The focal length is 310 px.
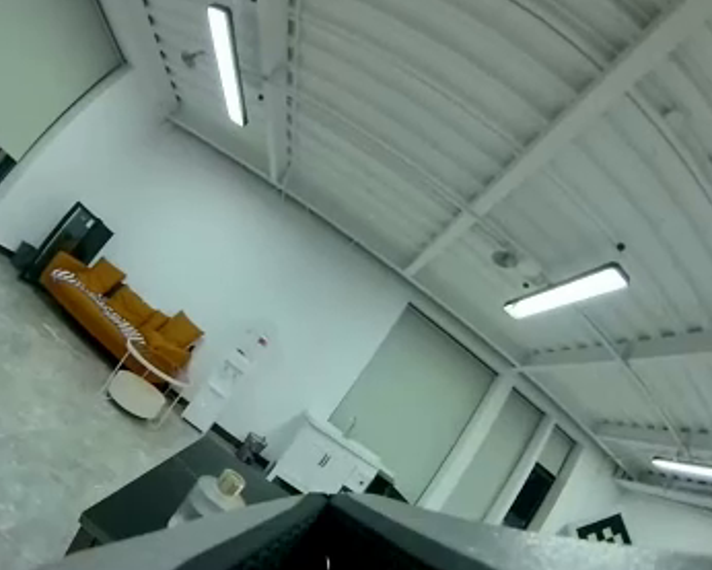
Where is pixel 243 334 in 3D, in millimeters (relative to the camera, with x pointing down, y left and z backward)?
(504, 1190, -3135)

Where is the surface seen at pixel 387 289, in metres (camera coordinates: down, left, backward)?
(0.045, -0.385, -3.778)

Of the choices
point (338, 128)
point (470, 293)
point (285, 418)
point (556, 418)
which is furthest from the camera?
point (556, 418)

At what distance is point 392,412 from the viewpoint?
3.401m

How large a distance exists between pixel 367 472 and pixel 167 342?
232.7 centimetres

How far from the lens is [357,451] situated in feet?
8.795

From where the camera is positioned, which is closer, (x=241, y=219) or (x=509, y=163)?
(x=509, y=163)

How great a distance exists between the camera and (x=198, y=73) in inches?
116.90

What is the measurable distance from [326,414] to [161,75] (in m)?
4.583

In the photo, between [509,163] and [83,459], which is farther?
[509,163]

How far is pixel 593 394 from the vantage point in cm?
325.7

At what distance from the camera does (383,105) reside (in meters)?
2.237

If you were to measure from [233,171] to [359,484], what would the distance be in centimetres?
392.7

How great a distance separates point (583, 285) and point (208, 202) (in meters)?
3.852

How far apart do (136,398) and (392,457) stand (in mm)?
2779

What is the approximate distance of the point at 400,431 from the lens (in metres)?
3.371

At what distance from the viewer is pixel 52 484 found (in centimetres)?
73.9

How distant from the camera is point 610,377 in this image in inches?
112.41

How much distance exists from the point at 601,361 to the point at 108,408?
426.4 cm

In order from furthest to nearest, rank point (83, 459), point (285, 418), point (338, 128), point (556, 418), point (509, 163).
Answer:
point (556, 418), point (285, 418), point (338, 128), point (509, 163), point (83, 459)

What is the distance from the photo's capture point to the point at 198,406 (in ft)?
8.446

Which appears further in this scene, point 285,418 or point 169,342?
point 285,418

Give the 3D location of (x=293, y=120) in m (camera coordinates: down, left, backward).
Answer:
(-1.619, 0.577, -2.907)
